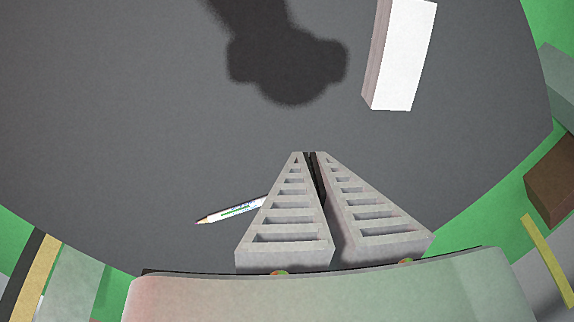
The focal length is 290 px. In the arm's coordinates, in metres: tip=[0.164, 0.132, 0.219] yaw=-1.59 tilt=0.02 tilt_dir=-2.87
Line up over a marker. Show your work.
Marker: pixel (233, 211)
Spot straight below the gripper: (272, 30)
Error right in the image ≈ -0.055 m
Error up in the image ≈ -0.284 m
Image right, in the arm's axes = (cos(yaw), sin(yaw)) = (cos(-1.59), sin(-1.59)) = (-0.019, -1.000)
Image up, in the arm's axes = (-sin(yaw), cos(yaw)) = (1.000, -0.019)
Move = error right × image right + error up × image up = -0.055 × (-0.019, -1.000) + (-0.284) × (1.000, -0.019) = (-0.283, 0.060) m
Goal = tip + move = (0.164, 0.132) + (-0.283, 0.060) = (-0.119, 0.192) m
Length of the move = √((-0.283)² + 0.060²) = 0.289 m
Lined up before moving (within 0.02 m)? 0.289 ≥ 0.02, so no
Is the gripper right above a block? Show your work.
Block: pixel (397, 50)
Spot straight below the gripper: (272, 30)
Error right in the image ≈ 0.134 m
Error up in the image ≈ -0.003 m
Image right, in the arm's axes = (cos(yaw), sin(yaw)) = (cos(-1.59), sin(-1.59)) = (-0.019, -1.000)
Image up, in the arm's axes = (-sin(yaw), cos(yaw)) = (1.000, -0.019)
Move = error right × image right + error up × image up = 0.134 × (-0.019, -1.000) + (-0.003) × (1.000, -0.019) = (-0.006, -0.134) m
Goal = tip + move = (0.164, 0.132) + (-0.006, -0.134) = (0.158, -0.002) m
Length of the move = √((-0.006)² + (-0.134)²) = 0.134 m
Lined up (within 0.02 m)? 0.134 ≥ 0.02, so no
